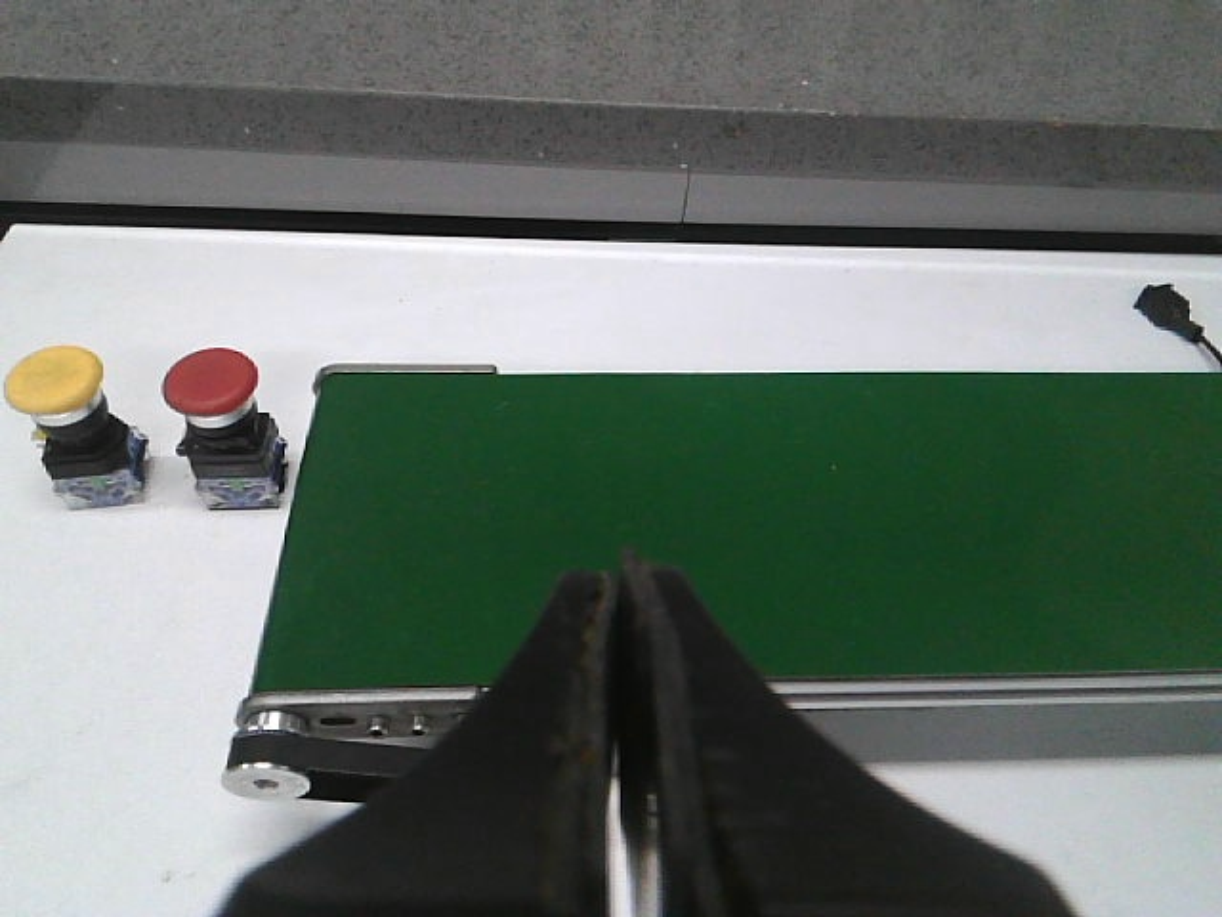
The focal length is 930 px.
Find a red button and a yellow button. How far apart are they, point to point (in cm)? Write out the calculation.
Red button: at (210, 383), depth ≈ 39.9 cm
Yellow button: at (58, 381), depth ≈ 39.5 cm
Difference across the image ≈ 6.2 cm
Depth difference = 39.9 - 39.5 = 0.4 cm
Distance = sqrt(difference across the image^2 + depth difference^2) = sqrt(6.2^2 + 0.4^2) = 6.2 cm
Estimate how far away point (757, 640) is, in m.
0.337
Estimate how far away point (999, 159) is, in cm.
55.8
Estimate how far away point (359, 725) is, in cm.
31.7
